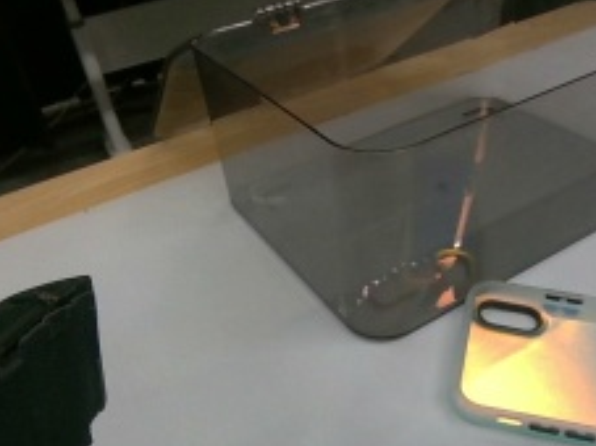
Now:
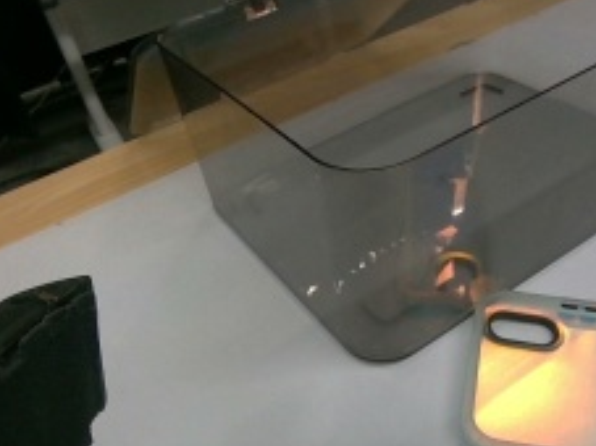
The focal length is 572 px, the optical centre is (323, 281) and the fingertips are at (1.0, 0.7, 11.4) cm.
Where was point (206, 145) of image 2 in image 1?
[229, 148]
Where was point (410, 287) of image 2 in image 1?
[409, 275]
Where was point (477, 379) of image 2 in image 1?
[465, 356]
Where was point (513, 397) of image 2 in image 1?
[498, 373]
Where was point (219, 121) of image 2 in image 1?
[245, 119]
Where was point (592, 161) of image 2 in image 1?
[577, 171]
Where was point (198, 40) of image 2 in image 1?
[228, 49]
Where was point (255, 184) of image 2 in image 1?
[273, 181]
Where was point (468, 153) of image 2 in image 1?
[469, 164]
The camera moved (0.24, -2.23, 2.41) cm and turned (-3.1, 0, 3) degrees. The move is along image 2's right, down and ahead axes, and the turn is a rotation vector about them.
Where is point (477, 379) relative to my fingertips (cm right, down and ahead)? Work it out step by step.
Same point in image 1: (465, 356)
Lens distortion: small
Corrected for the turn = (465, 356) rotated by (3.1, 0, -3) degrees = (467, 317)
Parallax in y = 317 - 379 = -62 px
Pixels from centre = 317 - 281 = 36 px
Depth = (focal length * move down - pixels from centre * move ahead) / parallax = (572 * (-2.23) - 36 * 2.41) / (-62) = (-1275.56 - 86.76) / (-62) = -1362.32 / (-62) = 22.0 cm
Right of the camera = (x - centre x) * depth / focal length = (477 - 323) * 22.0 / 572 = 5.9 cm
Down from the camera = (y - centre y) * depth / focal length = (379 - 281) * 22.0 / 572 = 3.8 cm
From the fingertips = (right, down, depth) - fingertips = (5.9, 3.8, 22.0) - (1.0, 0.7, 11.4) = (4.9, 3.1, 10.6) cm
Would the fingertips close on that exact spot? no
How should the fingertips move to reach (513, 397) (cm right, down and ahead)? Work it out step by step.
Same point in image 1: (498, 373)
Lens distortion: small
Corrected for the turn = (498, 373) rotated by (3.1, 0, -3) degrees = (501, 332)
Parallax in y = 332 - 397 = -65 px
Pixels from centre = 332 - 281 = 51 px
Depth = (focal length * move down - pixels from centre * move ahead) / parallax = (572 * (-2.23) - 51 * 2.41) / (-65) = (-1275.56 - 122.91) / (-65) = -1398.47 / (-65) = 21.5 cm
Right of the camera = (x - centre x) * depth / focal length = (513 - 323) * 21.5 / 572 = 7.1 cm
Down from the camera = (y - centre y) * depth / focal length = (397 - 281) * 21.5 / 572 = 4.4 cm
From the fingertips = (right, down, depth) - fingertips = (7.1, 4.4, 21.5) - (1.0, 0.7, 11.4) = (6.1, 3.7, 10.1) cm
Would the fingertips close on that exact spot? no
